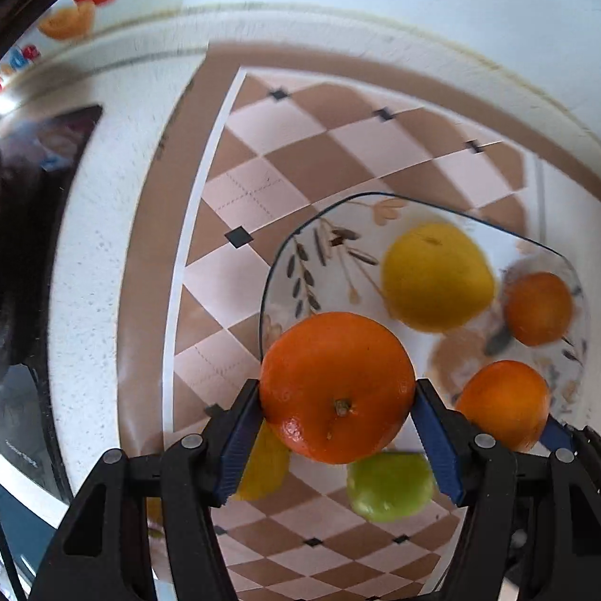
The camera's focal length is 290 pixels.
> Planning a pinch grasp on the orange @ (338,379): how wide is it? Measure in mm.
58 millimetres
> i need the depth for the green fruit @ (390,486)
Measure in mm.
149 millimetres
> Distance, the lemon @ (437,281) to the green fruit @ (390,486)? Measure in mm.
123 millimetres
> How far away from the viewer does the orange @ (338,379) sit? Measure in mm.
96 millimetres
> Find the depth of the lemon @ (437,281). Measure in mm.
129 millimetres
